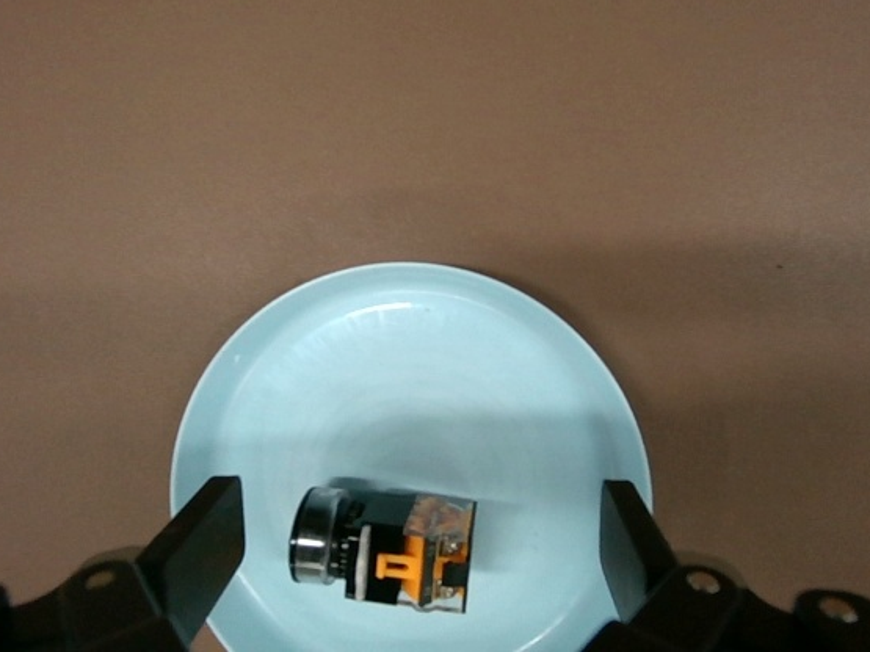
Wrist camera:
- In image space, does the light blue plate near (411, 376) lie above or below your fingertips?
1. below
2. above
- 2
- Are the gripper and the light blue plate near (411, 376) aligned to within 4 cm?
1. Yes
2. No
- 1
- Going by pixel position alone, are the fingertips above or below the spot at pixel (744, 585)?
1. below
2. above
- 2
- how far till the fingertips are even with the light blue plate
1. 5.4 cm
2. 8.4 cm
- 2
